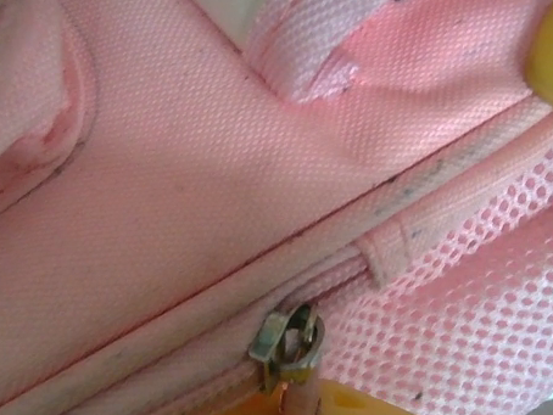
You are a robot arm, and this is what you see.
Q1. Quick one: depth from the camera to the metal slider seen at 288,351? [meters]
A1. 0.074

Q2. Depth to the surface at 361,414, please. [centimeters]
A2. 7.4

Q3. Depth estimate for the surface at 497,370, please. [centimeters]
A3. 8.4

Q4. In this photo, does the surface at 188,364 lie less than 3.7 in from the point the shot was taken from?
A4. Yes.

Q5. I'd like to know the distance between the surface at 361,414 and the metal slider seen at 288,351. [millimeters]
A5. 16

